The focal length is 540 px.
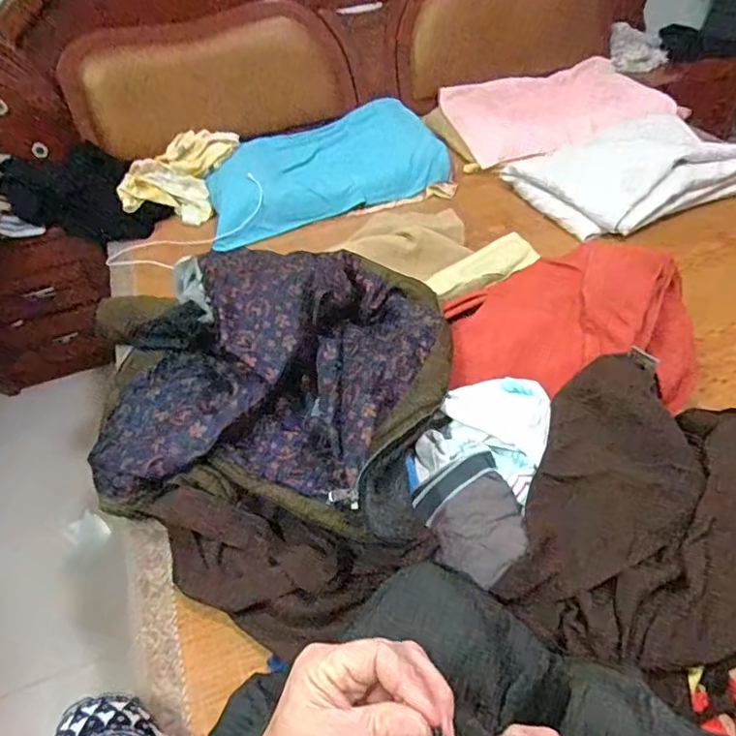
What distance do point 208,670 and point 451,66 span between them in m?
1.77

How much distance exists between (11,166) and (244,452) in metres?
1.26

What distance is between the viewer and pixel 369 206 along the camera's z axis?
4.771ft

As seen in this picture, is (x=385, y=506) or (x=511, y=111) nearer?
(x=385, y=506)

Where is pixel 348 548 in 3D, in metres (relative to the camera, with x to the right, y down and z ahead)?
(-0.024, 0.215, 0.643)

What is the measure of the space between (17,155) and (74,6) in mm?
427

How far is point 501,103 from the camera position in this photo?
1.69 metres

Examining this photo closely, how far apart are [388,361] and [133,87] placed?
134.4cm

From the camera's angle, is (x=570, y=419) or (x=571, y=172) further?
(x=571, y=172)

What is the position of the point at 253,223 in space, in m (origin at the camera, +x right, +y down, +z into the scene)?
(-0.290, -0.366, 1.365)

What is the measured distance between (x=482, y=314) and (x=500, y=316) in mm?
31

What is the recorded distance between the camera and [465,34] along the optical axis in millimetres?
1689

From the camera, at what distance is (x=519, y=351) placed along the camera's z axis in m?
0.84

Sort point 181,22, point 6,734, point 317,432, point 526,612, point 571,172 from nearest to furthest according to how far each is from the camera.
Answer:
point 526,612 → point 317,432 → point 6,734 → point 571,172 → point 181,22

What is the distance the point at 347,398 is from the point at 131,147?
4.405 feet

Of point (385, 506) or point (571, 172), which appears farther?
point (571, 172)

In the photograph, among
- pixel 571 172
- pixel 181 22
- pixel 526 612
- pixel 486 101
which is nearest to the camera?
pixel 526 612

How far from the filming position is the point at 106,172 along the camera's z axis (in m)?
1.64

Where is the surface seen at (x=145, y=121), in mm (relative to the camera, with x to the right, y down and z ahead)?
(-669, -742, 1628)

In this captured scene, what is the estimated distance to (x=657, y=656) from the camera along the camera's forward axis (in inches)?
22.28

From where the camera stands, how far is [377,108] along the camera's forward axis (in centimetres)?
162.8

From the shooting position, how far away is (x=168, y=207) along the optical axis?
147.4 cm

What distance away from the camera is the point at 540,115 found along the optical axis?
5.365 ft
